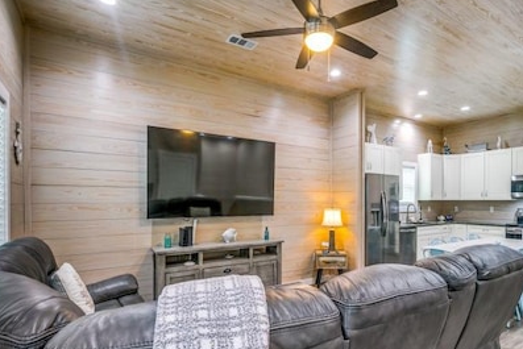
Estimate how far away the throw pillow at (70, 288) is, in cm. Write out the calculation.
Endpoints: (53, 273), (95, 310)
Physical span ≈ 31.7 cm
Span in the image = √((95 - 53)² + (310 - 273)²) = 56 px
Focal length ≈ 340 px
Distance = focal length × physical span / span in the image = 340 × 31.7 / 56 = 192.5 cm
